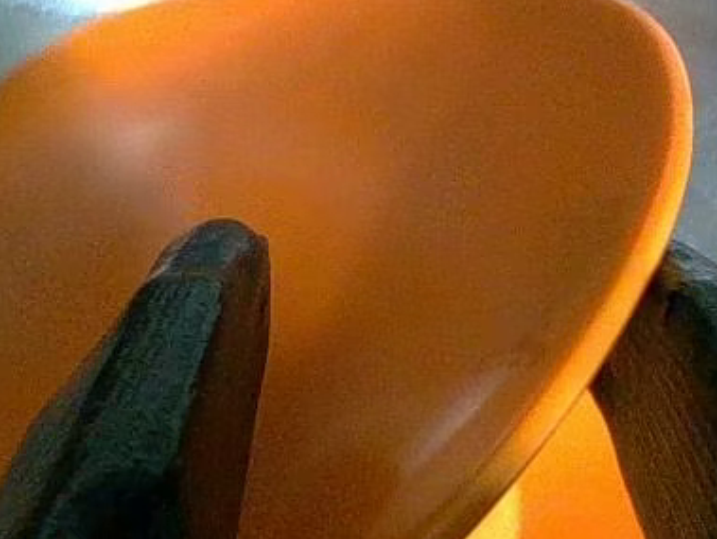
depth of the spot at <262, 407> ... 9.8 cm.
the spot at <424, 420> depth value ... 8.4 cm.
closest between the spot at <625, 252> and the spot at <371, 250> ... The spot at <625, 252>.
camera depth of the spot at <670, 502> ... 7.8 cm.
point-to-point distance the spot at <430, 430>–the spot at <625, 252> ... 2.8 cm.
measured distance the spot at <80, 437> to the spot at <371, 250> ... 5.4 cm.
camera-to-spot at <80, 437> distance ... 6.3 cm.
the spot at <430, 430> distance from lens ... 8.2 cm.
